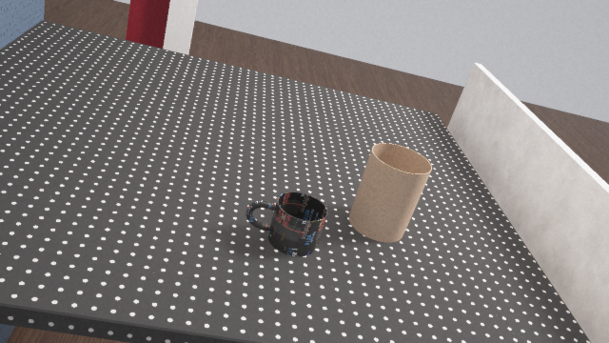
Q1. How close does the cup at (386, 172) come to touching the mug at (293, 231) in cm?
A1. 8.8 centimetres

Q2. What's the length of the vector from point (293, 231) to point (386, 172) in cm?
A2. 17.4 centimetres

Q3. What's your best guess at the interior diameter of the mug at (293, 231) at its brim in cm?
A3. 7.2 centimetres

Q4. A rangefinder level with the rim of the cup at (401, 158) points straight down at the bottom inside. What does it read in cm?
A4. 12.6 centimetres

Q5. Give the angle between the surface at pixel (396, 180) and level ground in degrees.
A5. 90 deg

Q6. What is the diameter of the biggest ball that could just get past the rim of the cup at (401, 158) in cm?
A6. 9.6 centimetres

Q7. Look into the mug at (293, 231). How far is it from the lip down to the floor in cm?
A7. 5.8 centimetres

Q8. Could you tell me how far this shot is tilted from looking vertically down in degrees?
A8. 63 deg

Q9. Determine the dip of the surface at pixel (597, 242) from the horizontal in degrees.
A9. 90 deg

